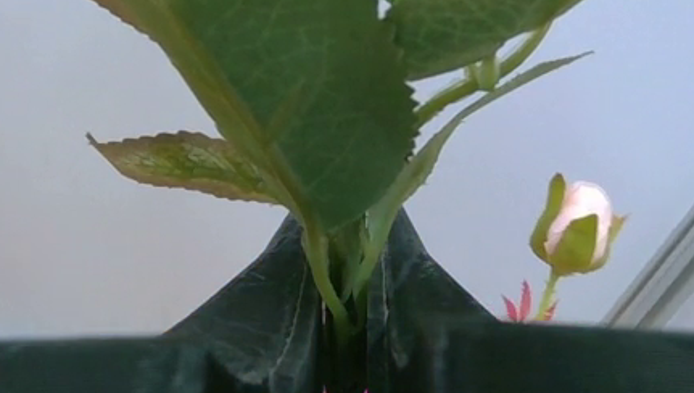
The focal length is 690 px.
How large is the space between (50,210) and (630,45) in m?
0.502

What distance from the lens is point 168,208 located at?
601 mm

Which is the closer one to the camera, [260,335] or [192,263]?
[260,335]

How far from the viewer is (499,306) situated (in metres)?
0.617

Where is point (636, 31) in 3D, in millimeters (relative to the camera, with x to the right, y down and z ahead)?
(219, -125, 512)

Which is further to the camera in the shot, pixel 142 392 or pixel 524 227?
pixel 524 227

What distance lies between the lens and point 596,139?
0.549 meters

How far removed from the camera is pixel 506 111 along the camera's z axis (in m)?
0.546

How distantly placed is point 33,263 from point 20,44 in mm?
201

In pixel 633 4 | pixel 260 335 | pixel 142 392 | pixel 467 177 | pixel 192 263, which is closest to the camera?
pixel 142 392

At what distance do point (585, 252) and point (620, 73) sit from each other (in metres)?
0.340

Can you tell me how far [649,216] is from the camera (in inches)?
22.45

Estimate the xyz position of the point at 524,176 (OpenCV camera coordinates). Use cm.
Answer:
(14.5, -1.7, 56.6)

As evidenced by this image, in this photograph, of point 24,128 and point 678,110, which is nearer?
point 678,110

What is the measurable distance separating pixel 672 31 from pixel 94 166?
0.479 m

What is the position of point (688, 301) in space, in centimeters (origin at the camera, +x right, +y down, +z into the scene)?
(27.6, 8.4, 56.5)

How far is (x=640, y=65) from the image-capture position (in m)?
0.522

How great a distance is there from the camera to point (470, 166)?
1.859 feet

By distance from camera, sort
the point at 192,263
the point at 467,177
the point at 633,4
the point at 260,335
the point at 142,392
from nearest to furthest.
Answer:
the point at 142,392, the point at 260,335, the point at 633,4, the point at 467,177, the point at 192,263

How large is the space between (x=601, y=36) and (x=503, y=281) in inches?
8.74

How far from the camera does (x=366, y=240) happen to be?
0.321ft

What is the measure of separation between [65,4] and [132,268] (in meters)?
0.236

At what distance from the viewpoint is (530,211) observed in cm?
57.9
